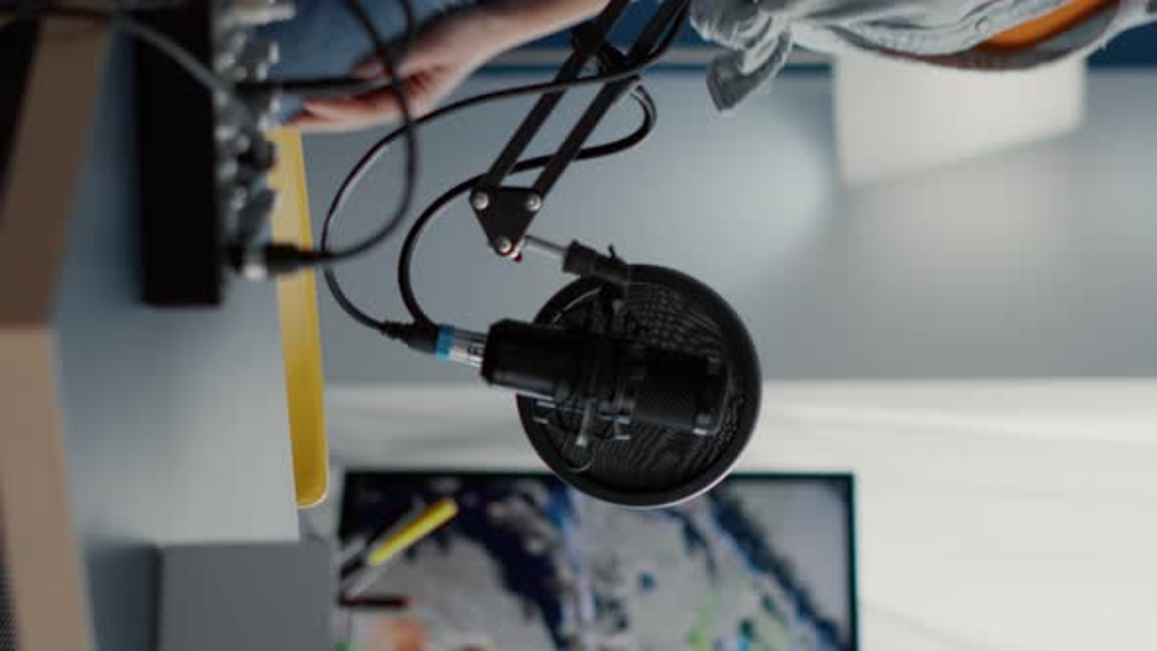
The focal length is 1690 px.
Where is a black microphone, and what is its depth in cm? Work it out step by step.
Position in the image: (606, 377)
Endpoints: (487, 350), (724, 402)
Span in pixels = sqrt((724 - 487)**2 + (402 - 350)**2) = 243 px
Real span ~ 15.8 cm
Distance = focal length * real span / span in pixels = 1690 * 15.8 / 243 = 109.9 cm
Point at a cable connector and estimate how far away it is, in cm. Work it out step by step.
Position in the image: (442, 342)
Endpoints: (383, 328), (485, 351)
Span in pixels = sqrt((485 - 383)**2 + (351 - 328)**2) = 105 px
Real span ~ 7.1 cm
Distance = focal length * real span / span in pixels = 1690 * 7.1 / 105 = 114.3 cm
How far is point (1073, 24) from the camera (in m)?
1.513
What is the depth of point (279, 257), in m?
0.981
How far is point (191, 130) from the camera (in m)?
0.972
